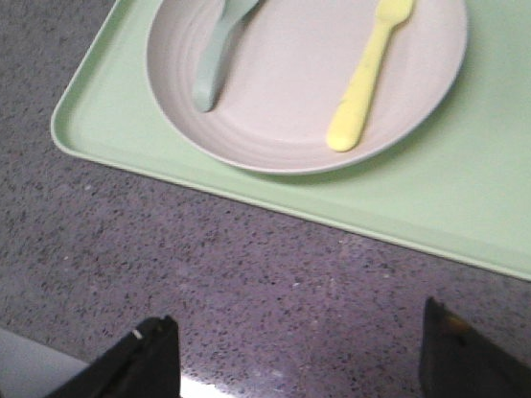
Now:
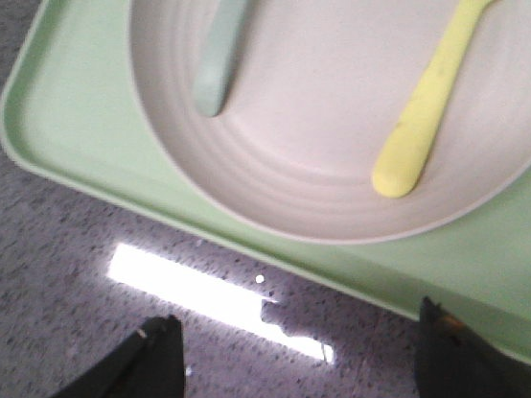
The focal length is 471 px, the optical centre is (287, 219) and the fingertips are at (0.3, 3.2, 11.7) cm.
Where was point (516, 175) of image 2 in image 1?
[421, 117]
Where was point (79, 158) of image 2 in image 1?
[109, 148]
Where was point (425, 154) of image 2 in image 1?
[362, 120]
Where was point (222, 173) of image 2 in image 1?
[216, 143]
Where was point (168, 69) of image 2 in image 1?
[175, 82]
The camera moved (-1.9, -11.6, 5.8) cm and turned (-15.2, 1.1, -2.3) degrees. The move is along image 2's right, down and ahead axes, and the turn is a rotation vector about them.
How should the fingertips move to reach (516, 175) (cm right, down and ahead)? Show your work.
Same point in image 1: (421, 117)
Lens distortion: small
With the camera's turn undone = (421, 117) rotated by (15.2, -1.1, 2.3) degrees = (431, -18)
Parallax in y = -18 - 175 = -193 px
Pixels from centre = -18 - 219 = -237 px
Depth = (focal length * move down - pixels from centre * move ahead) / parallax = (471 * (-11.6) - (-237) * 5.8) / (-193) = (-5463.6 - (-1374.6)) / (-193) = -4089 / (-193) = 21.2 cm
Right of the camera = (x - centre x) * depth / focal length = (516 - 287) * 21.2 / 471 = 10.3 cm
Down from the camera = (y - centre y) * depth / focal length = (175 - 219) * 21.2 / 471 = -2.0 cm
Offset = (right, down, depth) - fingertips = (10.3, -2.0, 21.2) - (0.3, 3.2, 11.7) = (10.0, -5.2, 9.5) cm
Between the fingers? no
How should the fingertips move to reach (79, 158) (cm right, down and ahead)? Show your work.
Same point in image 1: (109, 148)
Lens distortion: small
With the camera's turn undone = (109, 148) rotated by (15.2, -1.1, 2.3) degrees = (89, 2)
Parallax in y = 2 - 158 = -156 px
Pixels from centre = 2 - 219 = -217 px
Depth = (focal length * move down - pixels from centre * move ahead) / parallax = (471 * (-11.6) - (-217) * 5.8) / (-156) = (-5463.6 - (-1258.6)) / (-156) = -4205 / (-156) = 27.0 cm
Right of the camera = (x - centre x) * depth / focal length = (79 - 287) * 27.0 / 471 = -11.9 cm
Down from the camera = (y - centre y) * depth / focal length = (158 - 219) * 27.0 / 471 = -3.5 cm
Offset = (right, down, depth) - fingertips = (-11.9, -3.5, 27.0) - (0.3, 3.2, 11.7) = (-12.2, -6.7, 15.3) cm
Between the fingers? no
